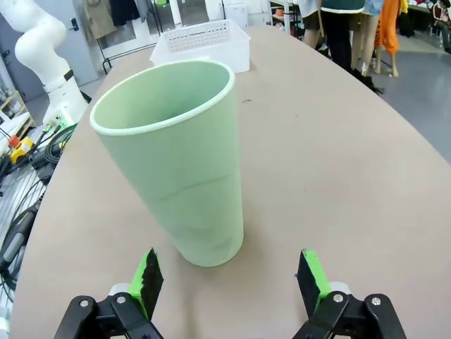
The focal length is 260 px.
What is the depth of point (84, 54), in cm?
293.5
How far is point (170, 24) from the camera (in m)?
3.216
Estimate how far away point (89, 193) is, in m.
0.321
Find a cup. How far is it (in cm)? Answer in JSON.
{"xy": [176, 173], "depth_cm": 12.9}
